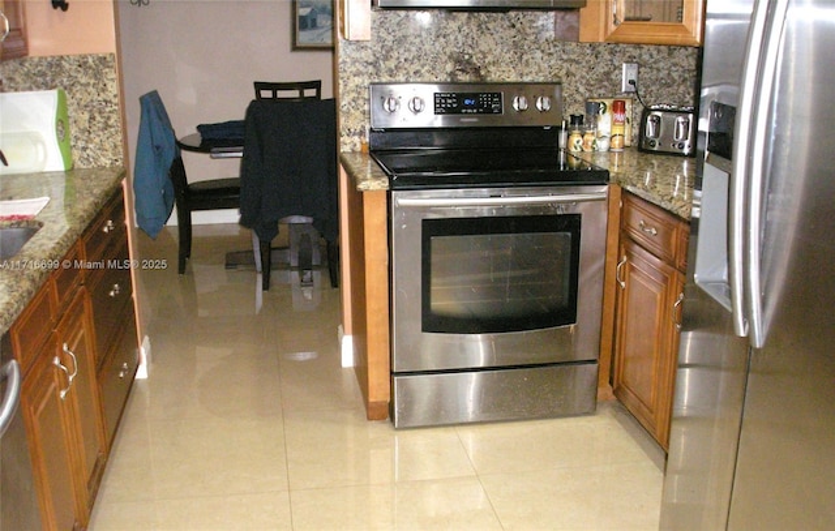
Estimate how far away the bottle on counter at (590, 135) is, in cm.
352.0
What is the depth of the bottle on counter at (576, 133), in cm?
351.6
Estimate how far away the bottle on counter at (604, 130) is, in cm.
352.3
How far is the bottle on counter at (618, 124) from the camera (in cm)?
352.0
